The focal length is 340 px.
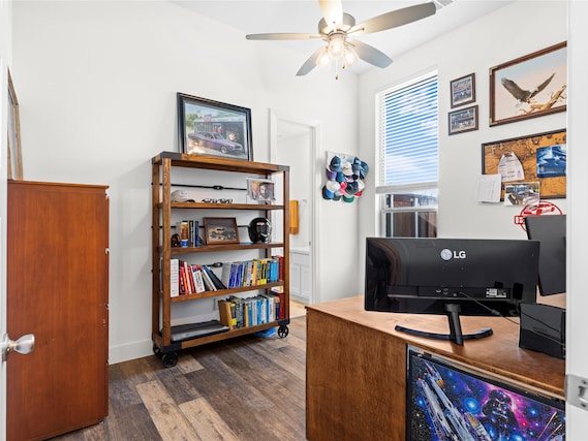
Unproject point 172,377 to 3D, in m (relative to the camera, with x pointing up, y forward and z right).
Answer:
(-1.22, 2.61, -0.95)

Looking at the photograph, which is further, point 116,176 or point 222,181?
point 222,181

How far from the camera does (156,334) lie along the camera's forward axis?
2957 millimetres

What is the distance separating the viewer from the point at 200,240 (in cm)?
324

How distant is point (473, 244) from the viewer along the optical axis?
4.39 ft

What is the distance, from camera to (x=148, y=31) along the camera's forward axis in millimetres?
3088

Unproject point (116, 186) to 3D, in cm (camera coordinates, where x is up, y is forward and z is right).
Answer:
(30, 291, -154)

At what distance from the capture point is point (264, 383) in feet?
8.27

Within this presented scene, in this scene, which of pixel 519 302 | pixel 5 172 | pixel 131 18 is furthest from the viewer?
pixel 131 18

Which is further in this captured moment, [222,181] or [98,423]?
[222,181]

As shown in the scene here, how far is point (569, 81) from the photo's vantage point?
1.97 ft

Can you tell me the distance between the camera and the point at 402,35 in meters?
3.86

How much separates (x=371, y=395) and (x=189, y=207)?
2087 millimetres

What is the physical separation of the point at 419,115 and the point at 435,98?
0.27 m

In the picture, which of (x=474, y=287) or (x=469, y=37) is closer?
(x=474, y=287)

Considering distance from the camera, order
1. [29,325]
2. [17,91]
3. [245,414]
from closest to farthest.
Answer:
[29,325] < [245,414] < [17,91]

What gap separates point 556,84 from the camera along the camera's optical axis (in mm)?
3012

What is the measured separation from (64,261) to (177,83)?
2.07 m

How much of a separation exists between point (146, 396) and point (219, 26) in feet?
11.3

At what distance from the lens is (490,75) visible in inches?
136

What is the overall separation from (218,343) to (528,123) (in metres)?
3.60

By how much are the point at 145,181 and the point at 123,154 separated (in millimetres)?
288

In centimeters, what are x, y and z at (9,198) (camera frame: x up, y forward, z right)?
(11, 175, -150)
